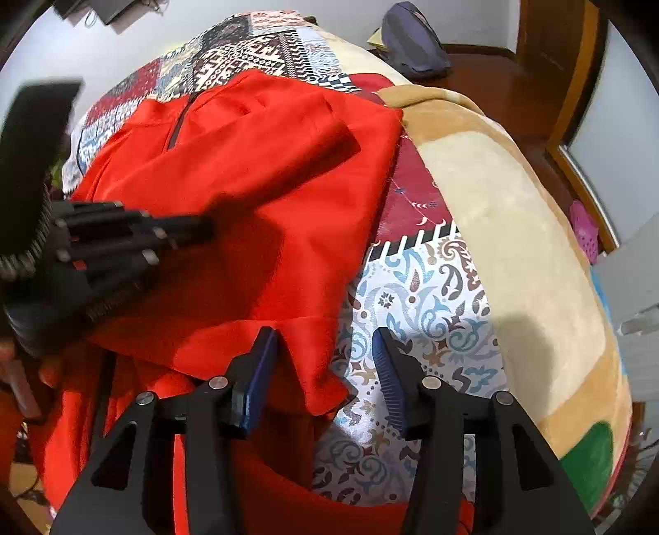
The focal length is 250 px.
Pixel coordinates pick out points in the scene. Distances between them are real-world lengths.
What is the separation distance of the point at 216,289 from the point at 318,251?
6.4cm

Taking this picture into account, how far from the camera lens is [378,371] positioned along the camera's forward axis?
0.106 m

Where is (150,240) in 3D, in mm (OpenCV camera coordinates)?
(-88, -17, 108)

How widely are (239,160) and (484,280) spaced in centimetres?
18.3

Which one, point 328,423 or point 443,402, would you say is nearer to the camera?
point 443,402

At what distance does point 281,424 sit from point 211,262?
0.104m

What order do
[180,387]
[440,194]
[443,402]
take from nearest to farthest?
1. [443,402]
2. [180,387]
3. [440,194]

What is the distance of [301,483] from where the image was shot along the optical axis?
9.2cm

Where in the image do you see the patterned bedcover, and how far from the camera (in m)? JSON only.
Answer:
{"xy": [412, 296], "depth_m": 0.123}

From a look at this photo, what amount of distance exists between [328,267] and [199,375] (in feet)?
0.282

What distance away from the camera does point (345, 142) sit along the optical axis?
16.1cm

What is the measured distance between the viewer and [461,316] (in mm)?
109

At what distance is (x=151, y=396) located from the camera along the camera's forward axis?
0.208 feet

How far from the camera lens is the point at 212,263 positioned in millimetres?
150

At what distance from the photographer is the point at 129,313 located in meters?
0.119

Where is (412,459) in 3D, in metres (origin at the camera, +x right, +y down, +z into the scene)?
(0.042, 0.085, 0.087)

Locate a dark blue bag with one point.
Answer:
[412,37]

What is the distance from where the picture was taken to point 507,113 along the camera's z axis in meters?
0.739

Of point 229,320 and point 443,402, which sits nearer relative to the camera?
point 443,402
